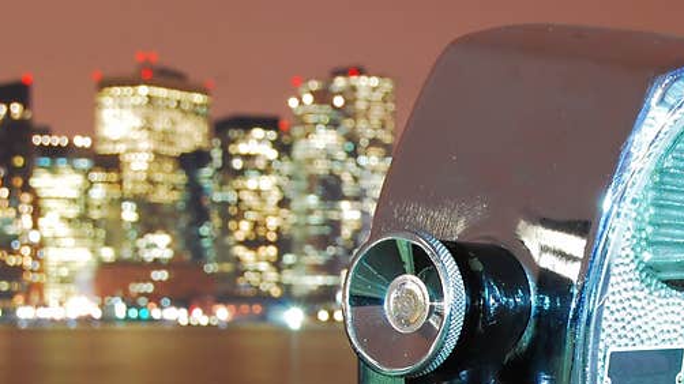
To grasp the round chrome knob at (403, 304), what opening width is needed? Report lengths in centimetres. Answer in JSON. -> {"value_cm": 9.8}
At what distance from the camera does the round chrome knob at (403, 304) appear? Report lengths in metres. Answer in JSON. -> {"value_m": 1.878}
